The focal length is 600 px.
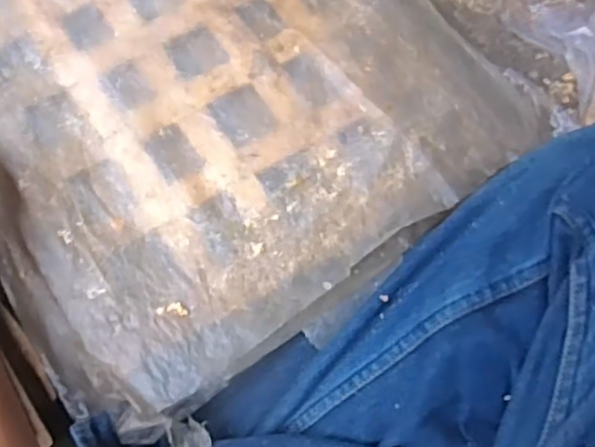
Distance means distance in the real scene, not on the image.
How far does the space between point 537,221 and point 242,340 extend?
0.205 meters

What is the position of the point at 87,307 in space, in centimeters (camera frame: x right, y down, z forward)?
(-14.9, 5.9, 41.5)

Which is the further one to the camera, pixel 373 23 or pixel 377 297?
pixel 373 23

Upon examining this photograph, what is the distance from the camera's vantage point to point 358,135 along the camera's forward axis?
47.3cm

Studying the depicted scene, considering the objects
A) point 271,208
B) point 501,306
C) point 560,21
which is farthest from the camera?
point 560,21

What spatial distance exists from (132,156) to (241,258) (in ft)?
0.380

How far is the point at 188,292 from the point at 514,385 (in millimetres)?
219

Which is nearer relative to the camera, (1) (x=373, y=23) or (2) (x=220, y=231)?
(2) (x=220, y=231)

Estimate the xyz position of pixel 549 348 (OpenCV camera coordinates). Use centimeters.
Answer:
(15.1, 7.4, 40.7)

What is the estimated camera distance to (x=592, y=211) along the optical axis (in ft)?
1.308

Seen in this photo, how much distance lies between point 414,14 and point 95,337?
36.0 cm

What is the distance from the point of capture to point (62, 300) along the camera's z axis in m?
0.415

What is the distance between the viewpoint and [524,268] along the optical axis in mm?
405

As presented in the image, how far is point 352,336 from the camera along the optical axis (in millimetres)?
447

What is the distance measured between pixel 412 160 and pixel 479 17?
0.283 metres

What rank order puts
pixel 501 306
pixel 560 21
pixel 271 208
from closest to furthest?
pixel 501 306 < pixel 271 208 < pixel 560 21

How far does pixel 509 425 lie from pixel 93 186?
0.326 meters

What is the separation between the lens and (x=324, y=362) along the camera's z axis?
1.464 ft

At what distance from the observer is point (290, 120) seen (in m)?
0.477

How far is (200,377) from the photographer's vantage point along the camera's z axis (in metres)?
0.407

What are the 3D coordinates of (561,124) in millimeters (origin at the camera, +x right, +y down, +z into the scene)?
(234, -92, 578)

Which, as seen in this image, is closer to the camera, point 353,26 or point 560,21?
point 353,26

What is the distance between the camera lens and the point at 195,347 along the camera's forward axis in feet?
1.359
